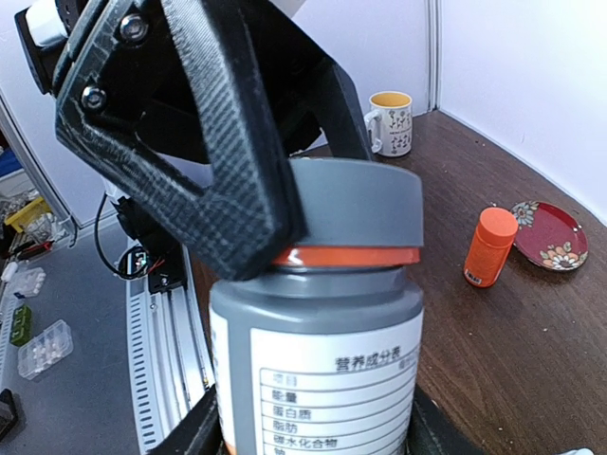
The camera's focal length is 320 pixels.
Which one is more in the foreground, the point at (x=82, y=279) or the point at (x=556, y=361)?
the point at (x=556, y=361)

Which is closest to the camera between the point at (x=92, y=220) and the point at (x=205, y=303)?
the point at (x=205, y=303)

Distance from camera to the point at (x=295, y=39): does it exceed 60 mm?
yes

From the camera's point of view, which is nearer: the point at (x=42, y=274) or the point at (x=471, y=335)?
the point at (x=471, y=335)

